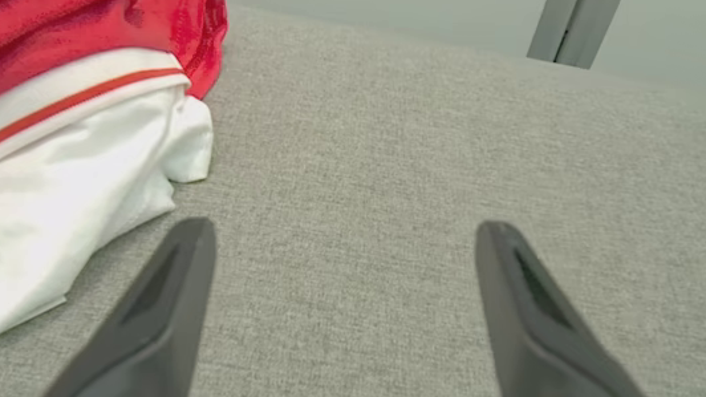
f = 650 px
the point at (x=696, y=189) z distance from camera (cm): 31.5
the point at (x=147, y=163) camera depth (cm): 22.5
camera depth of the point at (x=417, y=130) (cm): 31.5
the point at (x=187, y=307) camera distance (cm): 8.7
